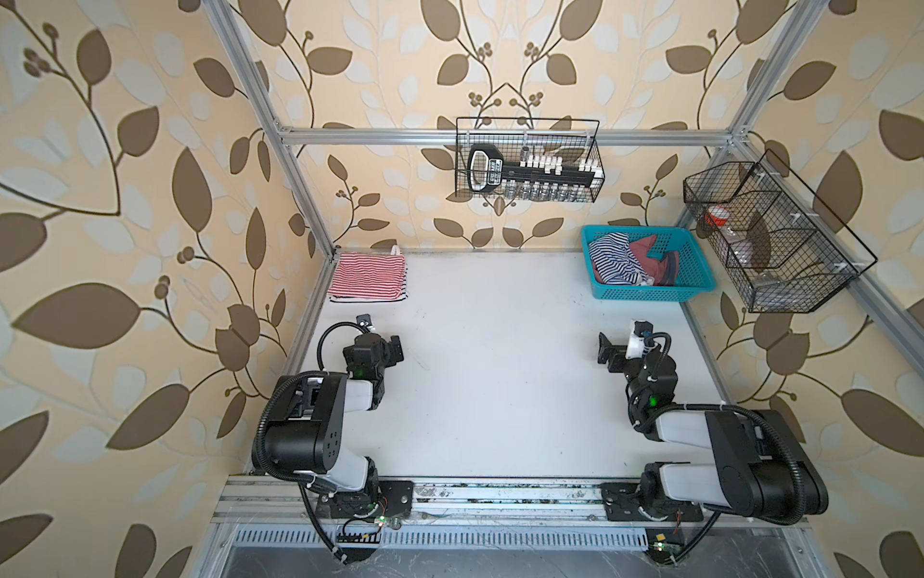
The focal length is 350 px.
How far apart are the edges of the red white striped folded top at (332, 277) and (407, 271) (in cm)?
23.3
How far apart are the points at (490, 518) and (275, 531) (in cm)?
43.8
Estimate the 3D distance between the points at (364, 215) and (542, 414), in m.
0.816
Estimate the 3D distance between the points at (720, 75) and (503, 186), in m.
0.566
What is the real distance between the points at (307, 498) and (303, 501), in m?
0.008
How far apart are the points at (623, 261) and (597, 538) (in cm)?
73.3
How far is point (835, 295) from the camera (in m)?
0.651
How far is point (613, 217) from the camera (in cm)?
115.2
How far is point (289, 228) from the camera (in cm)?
103.5
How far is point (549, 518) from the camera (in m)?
0.743
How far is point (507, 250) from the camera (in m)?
1.255
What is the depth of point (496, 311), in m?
1.067
